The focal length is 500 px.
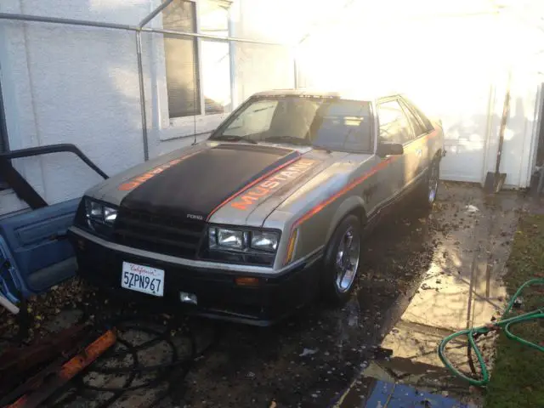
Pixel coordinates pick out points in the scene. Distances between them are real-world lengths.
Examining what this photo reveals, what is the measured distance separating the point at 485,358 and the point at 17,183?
13.0ft

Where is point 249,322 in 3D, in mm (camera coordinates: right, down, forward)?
(-141, 741, 3139)

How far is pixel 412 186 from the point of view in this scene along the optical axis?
554cm

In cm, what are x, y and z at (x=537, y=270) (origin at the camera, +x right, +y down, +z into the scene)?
(245, 62, 464)

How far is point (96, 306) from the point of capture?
4004 mm

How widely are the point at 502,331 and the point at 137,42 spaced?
14.3ft

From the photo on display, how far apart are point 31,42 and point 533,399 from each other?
465 centimetres

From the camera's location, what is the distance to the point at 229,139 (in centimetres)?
478

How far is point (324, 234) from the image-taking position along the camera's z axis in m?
3.53

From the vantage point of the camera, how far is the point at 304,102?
4797 millimetres

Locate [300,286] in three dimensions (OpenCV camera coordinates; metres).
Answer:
(0.18, 0.53, 3.25)

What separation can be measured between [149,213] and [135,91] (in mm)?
2603

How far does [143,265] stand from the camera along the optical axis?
328 cm

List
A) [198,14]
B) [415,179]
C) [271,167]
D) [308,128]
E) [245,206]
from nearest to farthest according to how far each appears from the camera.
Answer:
[245,206] < [271,167] < [308,128] < [415,179] < [198,14]

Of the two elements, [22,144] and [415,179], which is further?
[415,179]

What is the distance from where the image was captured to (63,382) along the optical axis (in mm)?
2844

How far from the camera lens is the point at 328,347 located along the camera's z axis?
11.3 feet

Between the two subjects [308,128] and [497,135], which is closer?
[308,128]

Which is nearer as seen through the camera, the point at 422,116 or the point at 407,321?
the point at 407,321

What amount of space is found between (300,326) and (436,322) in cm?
103

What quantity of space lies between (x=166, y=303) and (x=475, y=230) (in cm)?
402

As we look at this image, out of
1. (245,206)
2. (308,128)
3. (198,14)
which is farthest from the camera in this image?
(198,14)

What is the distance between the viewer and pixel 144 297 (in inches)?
131
